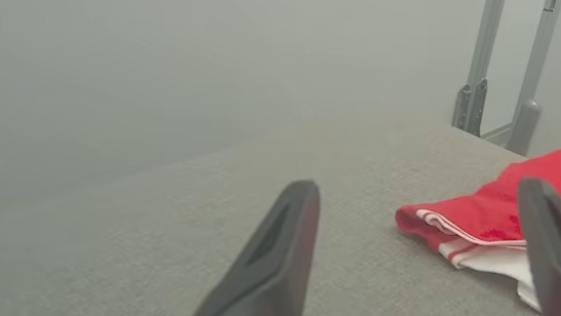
the spot at pixel 188,4 z-depth - 25.6 inches.
depth of the spot at pixel 414,77 - 36.7 inches.
farthest of the spot at pixel 78,86 and the spot at pixel 447,295 - The spot at pixel 78,86.
depth at the spot at pixel 473,145 - 18.8 inches.
the spot at pixel 42,72 z distance from camera - 23.8 inches.
the spot at pixel 172,64 depth - 26.5 inches.
